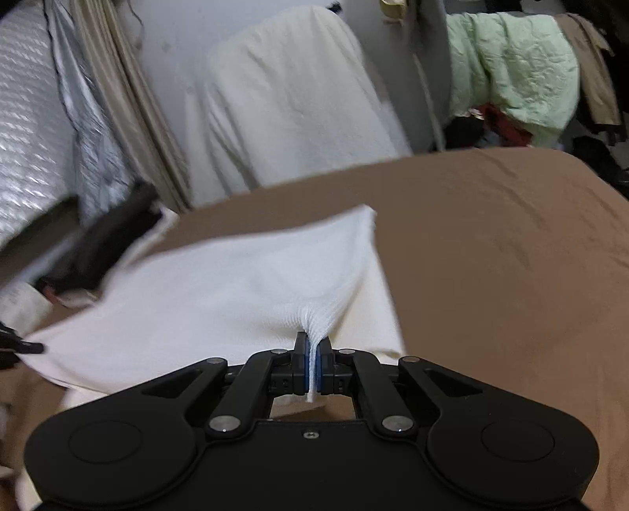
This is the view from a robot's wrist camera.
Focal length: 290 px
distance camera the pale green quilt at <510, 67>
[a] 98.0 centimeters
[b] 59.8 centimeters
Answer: [b] 59.8 centimeters
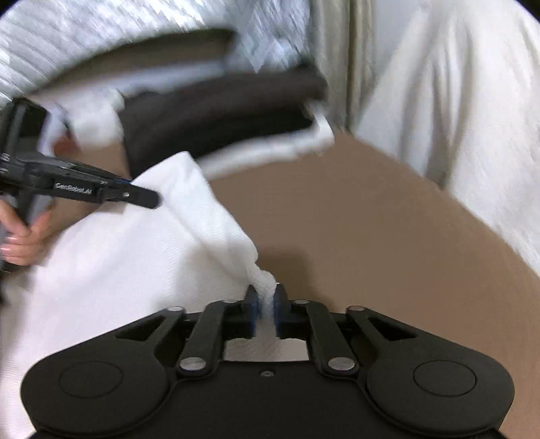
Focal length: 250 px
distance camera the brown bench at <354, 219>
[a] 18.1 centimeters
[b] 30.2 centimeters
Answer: [b] 30.2 centimeters
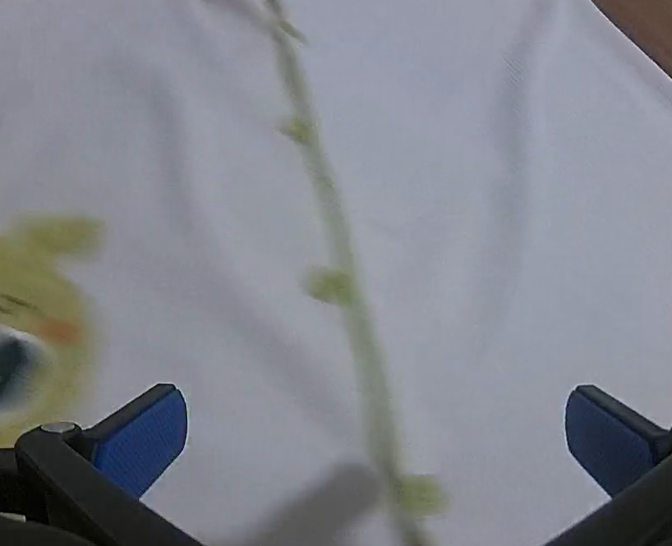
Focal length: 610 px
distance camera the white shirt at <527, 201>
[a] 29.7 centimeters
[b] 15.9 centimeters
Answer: [a] 29.7 centimeters
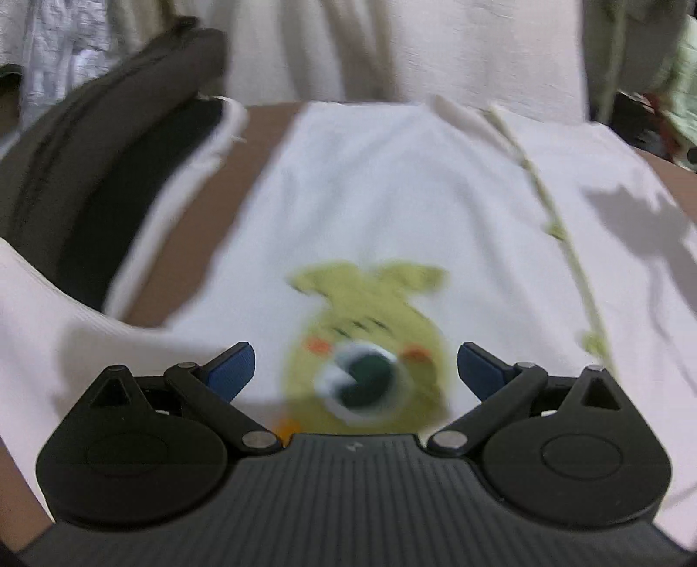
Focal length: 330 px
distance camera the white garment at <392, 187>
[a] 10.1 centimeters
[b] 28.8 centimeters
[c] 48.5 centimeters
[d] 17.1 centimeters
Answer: [b] 28.8 centimeters
